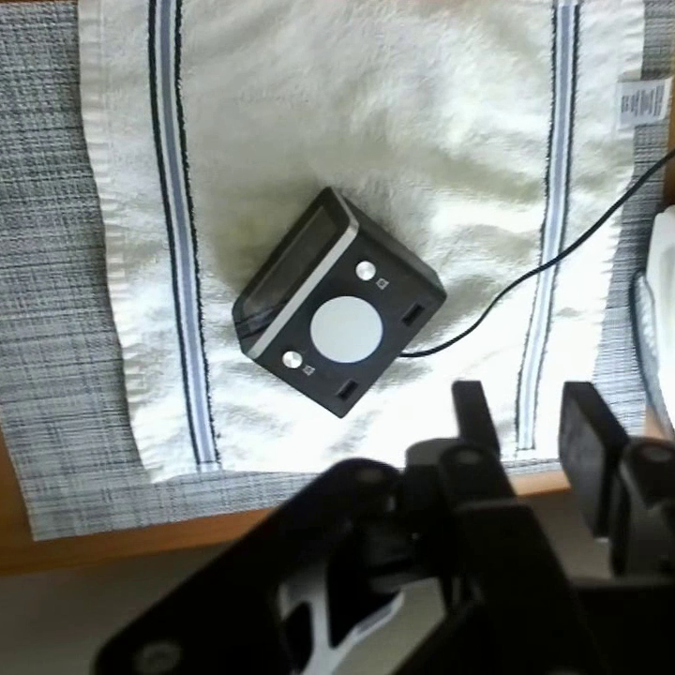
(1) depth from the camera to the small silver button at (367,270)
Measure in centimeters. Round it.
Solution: It's roughly 37 cm from the lens.
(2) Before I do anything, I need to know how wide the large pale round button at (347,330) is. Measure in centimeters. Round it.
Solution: 4 cm
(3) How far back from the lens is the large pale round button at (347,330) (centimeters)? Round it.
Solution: That's 39 cm.
